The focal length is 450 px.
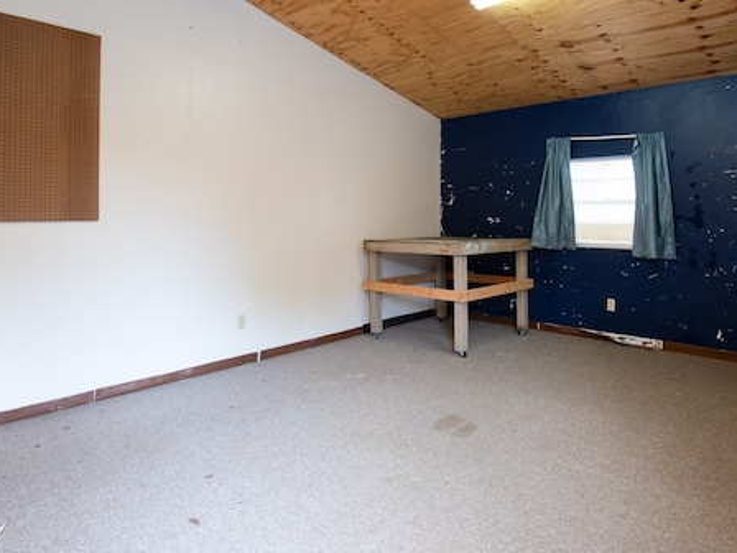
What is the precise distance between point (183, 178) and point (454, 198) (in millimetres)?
3007

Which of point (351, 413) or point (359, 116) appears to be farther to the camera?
point (359, 116)

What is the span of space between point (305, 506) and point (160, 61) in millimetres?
2874

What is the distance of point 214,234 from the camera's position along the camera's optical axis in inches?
135

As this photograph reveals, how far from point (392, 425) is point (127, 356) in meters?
1.80

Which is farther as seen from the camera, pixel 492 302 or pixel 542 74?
pixel 492 302

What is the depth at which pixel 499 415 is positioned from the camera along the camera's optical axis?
99.2 inches

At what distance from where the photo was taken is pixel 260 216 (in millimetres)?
3669

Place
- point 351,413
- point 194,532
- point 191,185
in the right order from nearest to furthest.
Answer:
point 194,532
point 351,413
point 191,185

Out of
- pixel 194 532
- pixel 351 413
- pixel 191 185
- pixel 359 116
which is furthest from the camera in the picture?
pixel 359 116

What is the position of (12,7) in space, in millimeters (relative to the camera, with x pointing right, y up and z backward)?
(-1888, 1448, -2587)

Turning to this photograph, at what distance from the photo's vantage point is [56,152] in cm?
276

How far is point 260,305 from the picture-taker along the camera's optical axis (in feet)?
12.2

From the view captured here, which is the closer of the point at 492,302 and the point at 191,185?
the point at 191,185

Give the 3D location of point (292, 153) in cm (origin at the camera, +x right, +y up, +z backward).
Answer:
(-62, 103, -385)

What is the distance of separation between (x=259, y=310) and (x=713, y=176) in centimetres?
378

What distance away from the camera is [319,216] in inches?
161

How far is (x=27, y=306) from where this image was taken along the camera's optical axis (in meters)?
2.73

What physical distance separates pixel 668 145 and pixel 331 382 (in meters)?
3.34

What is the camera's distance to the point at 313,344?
408cm

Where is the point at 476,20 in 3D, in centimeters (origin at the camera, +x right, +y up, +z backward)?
(78, 184, -313)

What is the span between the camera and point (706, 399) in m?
2.62

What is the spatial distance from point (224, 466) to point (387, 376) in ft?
4.56
